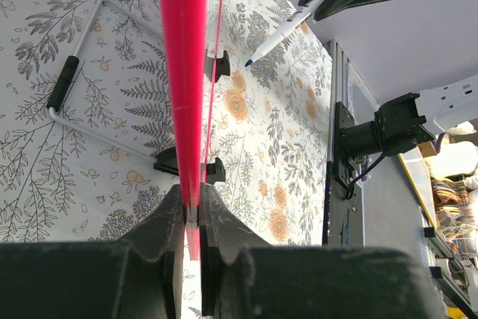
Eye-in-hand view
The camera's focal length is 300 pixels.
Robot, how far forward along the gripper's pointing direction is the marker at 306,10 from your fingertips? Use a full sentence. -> Only counting the approach direction, the marker at 306,10 is forward of the fingertip plane by 0.139 m.
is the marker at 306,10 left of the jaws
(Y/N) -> N
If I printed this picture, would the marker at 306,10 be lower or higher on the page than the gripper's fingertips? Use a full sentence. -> In the picture, the marker at 306,10 appears higher than the gripper's fingertips.
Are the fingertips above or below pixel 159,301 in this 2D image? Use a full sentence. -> In the 2D image, the fingertips are above pixel 159,301.
